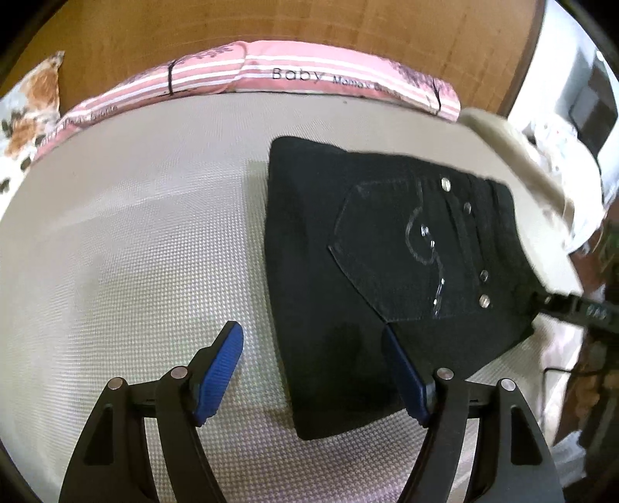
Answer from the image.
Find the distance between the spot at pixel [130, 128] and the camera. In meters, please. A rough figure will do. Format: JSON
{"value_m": 0.26}
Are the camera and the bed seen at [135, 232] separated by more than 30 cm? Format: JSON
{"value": false}
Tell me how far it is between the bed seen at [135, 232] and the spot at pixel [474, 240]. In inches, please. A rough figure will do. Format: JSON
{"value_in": 12}
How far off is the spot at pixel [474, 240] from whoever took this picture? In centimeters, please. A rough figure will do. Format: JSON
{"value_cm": 17}
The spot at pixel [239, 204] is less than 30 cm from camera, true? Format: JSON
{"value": true}
